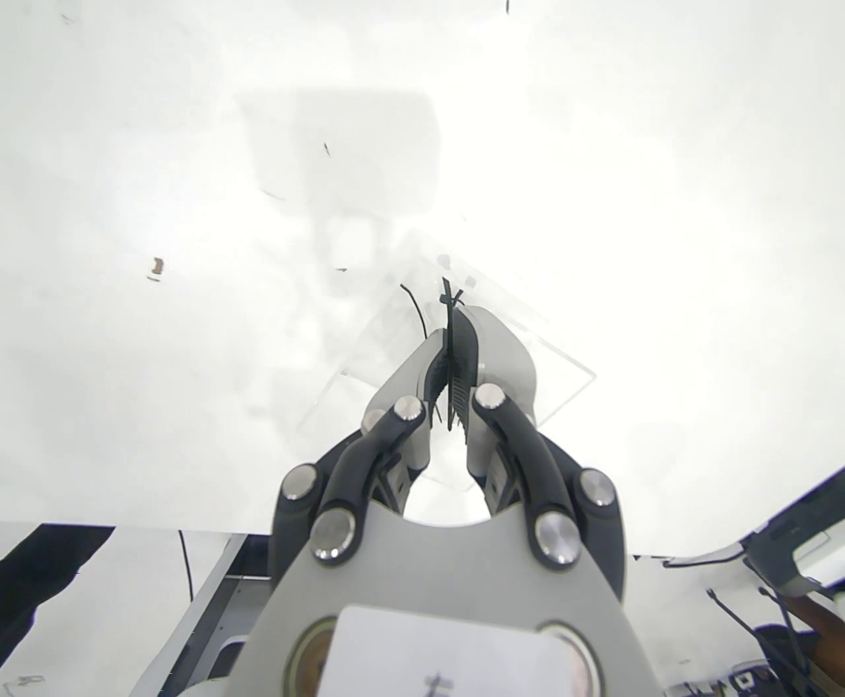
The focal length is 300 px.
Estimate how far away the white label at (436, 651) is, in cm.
4.4
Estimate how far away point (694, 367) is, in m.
0.18
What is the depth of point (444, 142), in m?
0.11
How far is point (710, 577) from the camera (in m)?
2.10
